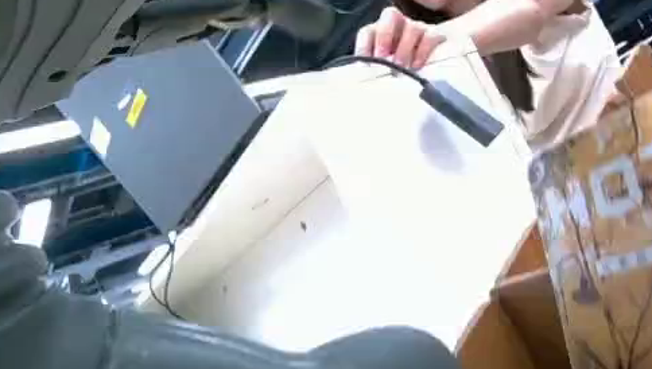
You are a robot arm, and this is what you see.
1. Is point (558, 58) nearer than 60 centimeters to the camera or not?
no
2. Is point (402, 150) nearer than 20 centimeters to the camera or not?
no
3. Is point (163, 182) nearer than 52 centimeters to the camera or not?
no
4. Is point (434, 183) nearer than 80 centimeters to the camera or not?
yes
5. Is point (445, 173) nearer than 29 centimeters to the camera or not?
no
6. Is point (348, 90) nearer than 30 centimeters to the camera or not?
no
